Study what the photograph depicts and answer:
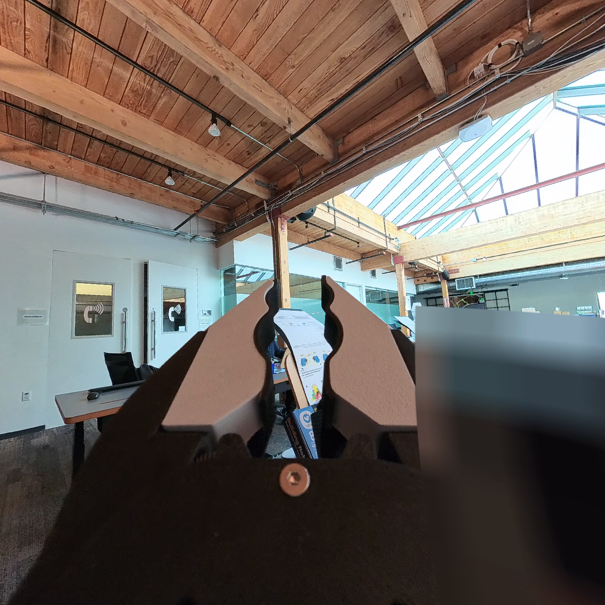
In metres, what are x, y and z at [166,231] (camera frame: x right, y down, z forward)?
(-2.295, -1.196, 4.274)

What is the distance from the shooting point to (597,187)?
4.634 metres

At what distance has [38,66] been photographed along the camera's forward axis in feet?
6.965

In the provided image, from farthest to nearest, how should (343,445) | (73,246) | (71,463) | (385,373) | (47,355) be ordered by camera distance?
(73,246)
(47,355)
(71,463)
(343,445)
(385,373)

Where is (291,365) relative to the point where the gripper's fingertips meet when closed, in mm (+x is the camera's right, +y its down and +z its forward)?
(-32, 203, 606)

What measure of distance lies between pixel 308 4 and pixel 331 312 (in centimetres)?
279.2

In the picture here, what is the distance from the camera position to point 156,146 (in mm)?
2757

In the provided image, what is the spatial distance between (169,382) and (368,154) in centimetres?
341.4

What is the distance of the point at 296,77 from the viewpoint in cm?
238.8

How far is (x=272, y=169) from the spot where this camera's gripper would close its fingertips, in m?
4.086

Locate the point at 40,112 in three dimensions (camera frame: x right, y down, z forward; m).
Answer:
(-2.654, -1.932, 2.575)

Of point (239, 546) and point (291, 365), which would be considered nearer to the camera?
point (239, 546)

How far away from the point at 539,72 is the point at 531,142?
3.172 meters

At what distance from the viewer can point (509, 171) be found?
4865mm

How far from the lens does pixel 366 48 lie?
2167 mm

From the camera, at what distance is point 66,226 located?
3.595 metres

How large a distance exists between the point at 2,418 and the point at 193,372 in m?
4.761

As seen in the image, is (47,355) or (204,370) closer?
(204,370)

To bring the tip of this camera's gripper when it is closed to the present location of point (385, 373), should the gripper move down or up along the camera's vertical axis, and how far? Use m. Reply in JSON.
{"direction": "down", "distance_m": 0.036}

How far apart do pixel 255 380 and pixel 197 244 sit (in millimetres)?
5460

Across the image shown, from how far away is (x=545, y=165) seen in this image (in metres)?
4.512

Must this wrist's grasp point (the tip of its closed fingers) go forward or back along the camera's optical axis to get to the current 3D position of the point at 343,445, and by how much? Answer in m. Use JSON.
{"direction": "forward", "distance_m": 0.407}

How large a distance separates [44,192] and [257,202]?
9.527ft

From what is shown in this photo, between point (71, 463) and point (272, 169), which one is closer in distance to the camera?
point (71, 463)

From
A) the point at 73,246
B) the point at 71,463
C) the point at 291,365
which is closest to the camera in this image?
the point at 291,365

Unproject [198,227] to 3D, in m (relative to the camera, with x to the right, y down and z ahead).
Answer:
(-2.042, -1.469, 4.963)

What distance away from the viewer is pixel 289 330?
84.3 cm
